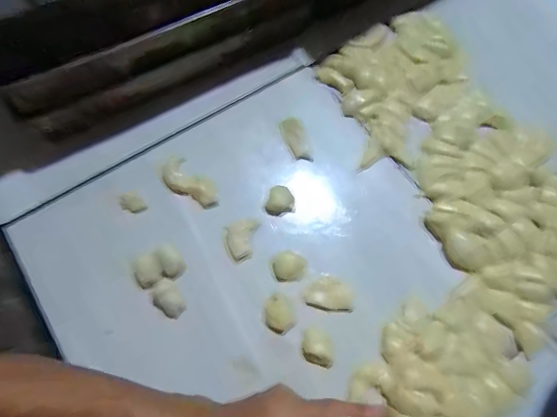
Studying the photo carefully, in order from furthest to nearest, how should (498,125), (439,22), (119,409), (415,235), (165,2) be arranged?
(439,22), (498,125), (415,235), (165,2), (119,409)

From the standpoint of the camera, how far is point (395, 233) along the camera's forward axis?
45.7 cm

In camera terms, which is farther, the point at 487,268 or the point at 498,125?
the point at 498,125

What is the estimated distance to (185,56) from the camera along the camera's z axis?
0.479 m

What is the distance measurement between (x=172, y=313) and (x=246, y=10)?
42.3 centimetres

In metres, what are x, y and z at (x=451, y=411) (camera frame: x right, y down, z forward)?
(0.192, 0.225, 0.364)

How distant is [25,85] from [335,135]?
16.19 inches

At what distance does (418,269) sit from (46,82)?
0.532m

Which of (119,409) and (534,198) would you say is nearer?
(119,409)

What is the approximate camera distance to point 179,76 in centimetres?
51.2

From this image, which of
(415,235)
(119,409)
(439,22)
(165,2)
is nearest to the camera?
(119,409)

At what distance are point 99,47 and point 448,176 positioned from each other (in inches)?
19.22

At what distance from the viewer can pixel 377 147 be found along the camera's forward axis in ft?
1.637

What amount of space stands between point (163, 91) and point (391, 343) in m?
0.479

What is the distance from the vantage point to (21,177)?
1.520 feet

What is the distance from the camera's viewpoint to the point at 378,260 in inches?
17.62

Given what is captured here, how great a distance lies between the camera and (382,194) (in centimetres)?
47.7

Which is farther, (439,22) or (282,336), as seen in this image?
(439,22)

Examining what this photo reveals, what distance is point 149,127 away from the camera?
498mm

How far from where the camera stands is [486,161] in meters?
0.482

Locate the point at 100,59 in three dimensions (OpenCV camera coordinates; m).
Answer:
(-0.219, -0.184, 0.417)

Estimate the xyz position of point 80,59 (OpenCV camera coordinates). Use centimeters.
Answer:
(-23.8, -18.0, 40.8)

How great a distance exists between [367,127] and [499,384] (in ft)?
1.218
